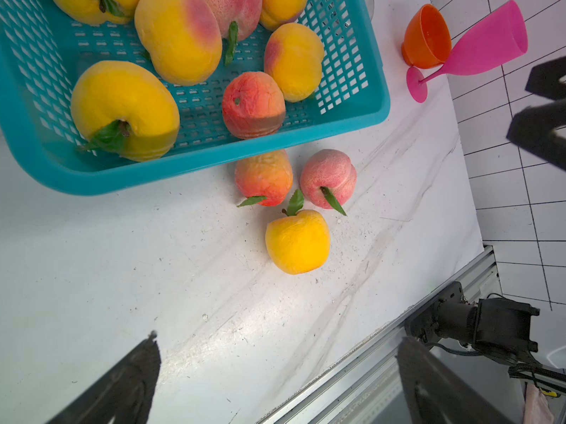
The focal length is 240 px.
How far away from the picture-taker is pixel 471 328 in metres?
0.420

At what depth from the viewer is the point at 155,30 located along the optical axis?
0.207 metres

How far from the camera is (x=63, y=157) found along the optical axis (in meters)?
0.145

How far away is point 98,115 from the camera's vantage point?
0.569ft

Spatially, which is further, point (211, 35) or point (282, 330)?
point (282, 330)

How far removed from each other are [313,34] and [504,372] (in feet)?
2.724

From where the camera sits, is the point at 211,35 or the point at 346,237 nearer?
the point at 211,35

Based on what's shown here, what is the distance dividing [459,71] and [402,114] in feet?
0.369

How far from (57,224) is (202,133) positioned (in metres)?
0.163

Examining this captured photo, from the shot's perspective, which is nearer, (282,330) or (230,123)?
(230,123)

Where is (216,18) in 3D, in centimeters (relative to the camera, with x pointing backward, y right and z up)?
(-25.1, -7.2, 19.3)

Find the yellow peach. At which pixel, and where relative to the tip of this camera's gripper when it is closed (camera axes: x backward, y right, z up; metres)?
(298, 241), offset (-0.160, 0.021, 0.021)

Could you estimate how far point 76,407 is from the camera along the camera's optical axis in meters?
0.060

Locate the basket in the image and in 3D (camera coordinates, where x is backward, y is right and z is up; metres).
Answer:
(179, 165), at (-0.167, -0.074, 0.031)

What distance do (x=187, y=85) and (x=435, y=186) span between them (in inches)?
20.63

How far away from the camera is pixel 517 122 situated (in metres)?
0.132

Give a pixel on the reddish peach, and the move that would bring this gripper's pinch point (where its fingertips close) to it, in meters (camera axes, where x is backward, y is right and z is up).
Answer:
(264, 177), offset (-0.152, -0.015, 0.084)

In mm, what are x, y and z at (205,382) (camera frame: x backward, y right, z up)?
(-256, -85, -175)

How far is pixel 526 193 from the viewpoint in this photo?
0.571 meters

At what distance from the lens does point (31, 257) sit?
0.192 meters
